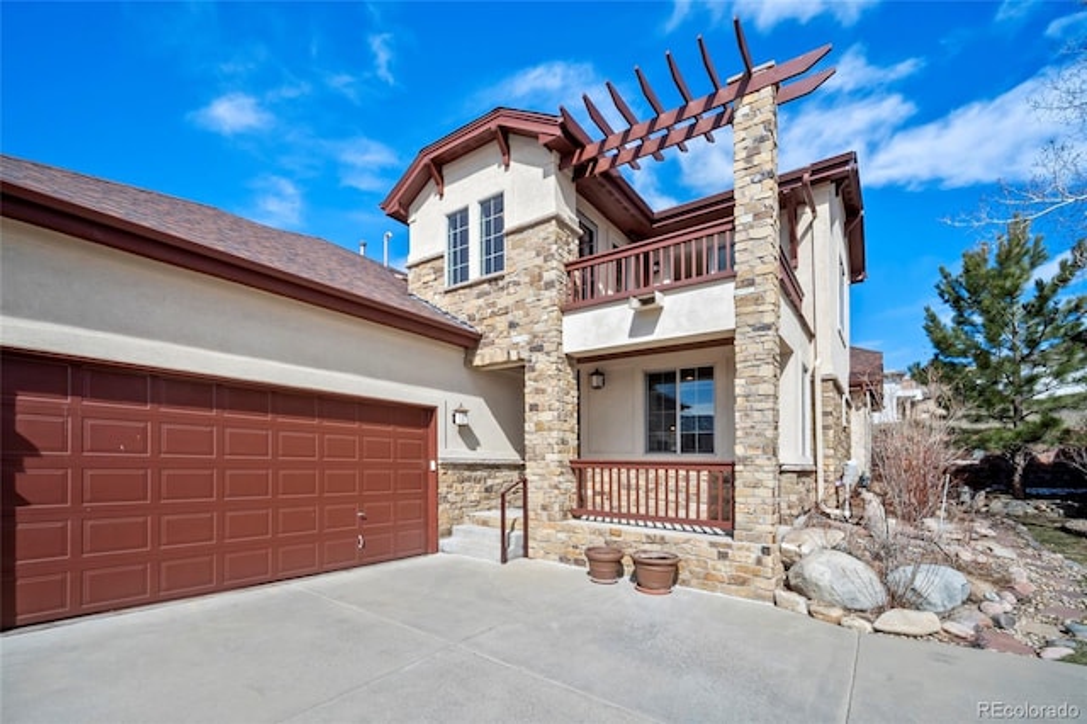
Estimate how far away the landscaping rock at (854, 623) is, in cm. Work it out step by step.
Edges: (840, 621), (874, 631)
Physical size ≈ 38.9 cm
Apparent size = √((874 − 840)² + (631 − 621)²) = 35 px
Focal length ≈ 510 px
Depth = focal length × physical size / apparent size = 510 × 38.9 / 35 = 566.8 cm
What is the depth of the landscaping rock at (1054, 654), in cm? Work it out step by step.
Edges: (1038, 652), (1075, 652)
Physical size ≈ 35.0 cm
Apparent size = 1075 − 1038 = 37 px
Depth = focal length × physical size / apparent size = 510 × 35.0 / 37 = 482.4 cm
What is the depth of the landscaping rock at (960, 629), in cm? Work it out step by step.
Edges: (940, 628), (976, 634)
Physical size ≈ 37.7 cm
Apparent size = √((976 − 940)² + (634 − 628)²) = 36 px
Depth = focal length × physical size / apparent size = 510 × 37.7 / 36 = 534.1 cm
